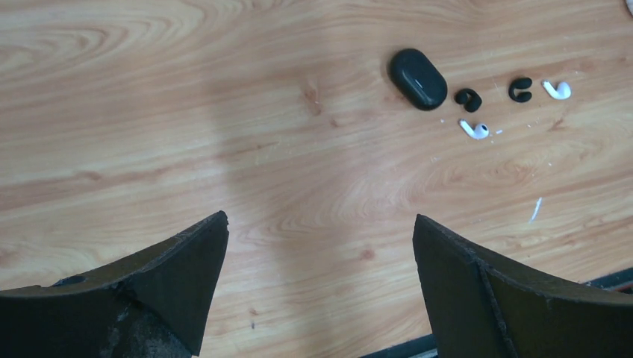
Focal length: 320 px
Give the pixel coordinates of the black charging case. Answer: (416, 78)
